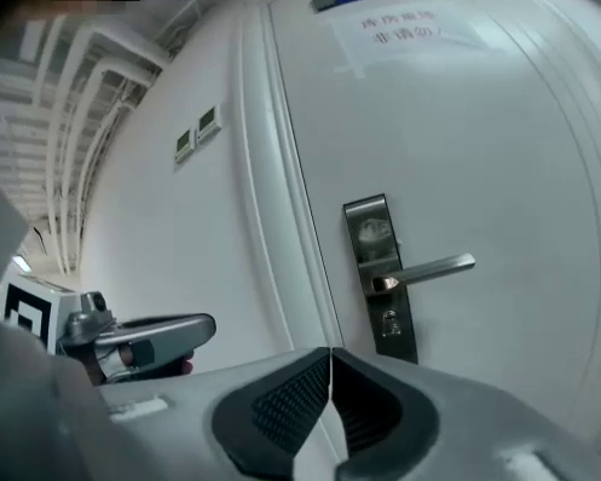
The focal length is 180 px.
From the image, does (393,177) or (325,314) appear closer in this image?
(393,177)

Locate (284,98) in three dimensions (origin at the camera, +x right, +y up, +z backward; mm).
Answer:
(-42, 301, -342)

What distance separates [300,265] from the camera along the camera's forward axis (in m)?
0.32

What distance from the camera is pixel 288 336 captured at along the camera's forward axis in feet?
1.09

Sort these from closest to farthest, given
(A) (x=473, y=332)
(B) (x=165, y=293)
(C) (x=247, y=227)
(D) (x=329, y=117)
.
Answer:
(A) (x=473, y=332) → (D) (x=329, y=117) → (C) (x=247, y=227) → (B) (x=165, y=293)

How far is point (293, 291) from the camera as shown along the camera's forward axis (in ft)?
1.06

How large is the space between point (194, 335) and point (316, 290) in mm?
208

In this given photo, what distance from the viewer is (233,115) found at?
393mm

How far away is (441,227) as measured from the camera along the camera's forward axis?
0.22 m

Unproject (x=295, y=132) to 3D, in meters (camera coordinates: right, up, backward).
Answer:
(-0.014, 0.209, -0.332)

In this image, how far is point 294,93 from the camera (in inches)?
13.16

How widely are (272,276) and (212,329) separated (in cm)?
18.1

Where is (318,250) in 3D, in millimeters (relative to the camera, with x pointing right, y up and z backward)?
(31, -18, -314)

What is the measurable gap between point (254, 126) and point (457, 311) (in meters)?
0.51

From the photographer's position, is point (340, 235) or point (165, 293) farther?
point (165, 293)

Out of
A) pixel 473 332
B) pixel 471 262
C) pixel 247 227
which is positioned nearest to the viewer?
pixel 471 262

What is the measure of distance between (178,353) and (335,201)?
28.7cm

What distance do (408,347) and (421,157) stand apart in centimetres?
31.1

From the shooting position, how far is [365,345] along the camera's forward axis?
278mm

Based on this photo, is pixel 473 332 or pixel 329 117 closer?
pixel 473 332

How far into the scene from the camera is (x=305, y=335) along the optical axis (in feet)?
1.04

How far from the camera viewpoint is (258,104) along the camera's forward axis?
0.36 meters

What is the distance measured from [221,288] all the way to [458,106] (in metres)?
0.59
